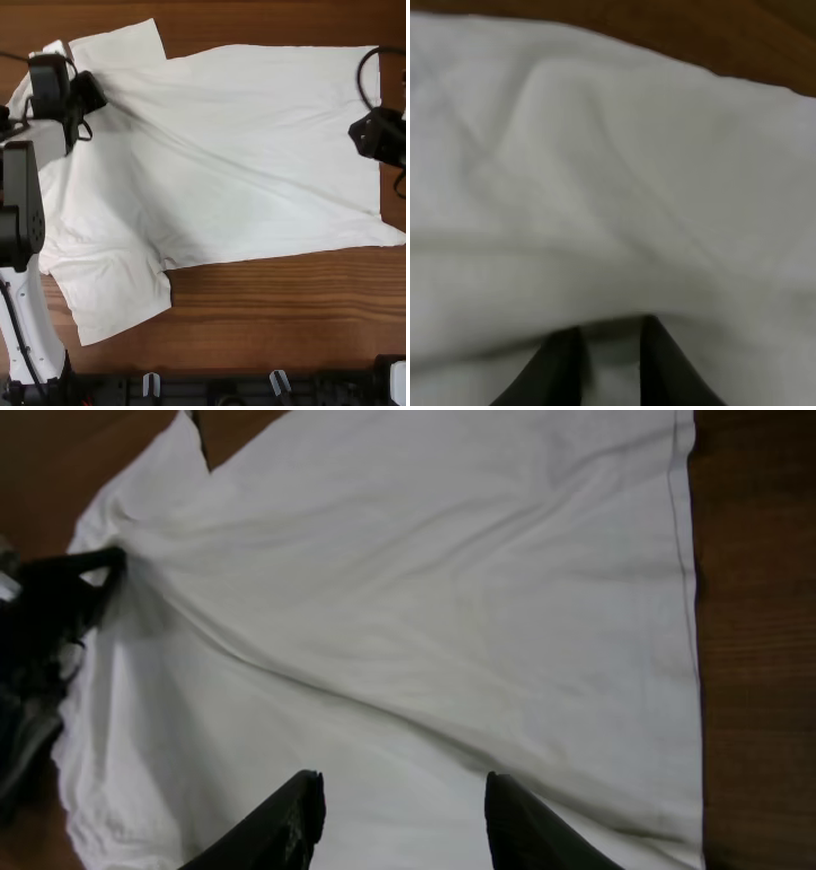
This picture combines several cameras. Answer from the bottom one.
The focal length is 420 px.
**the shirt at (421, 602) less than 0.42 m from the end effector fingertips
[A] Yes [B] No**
A

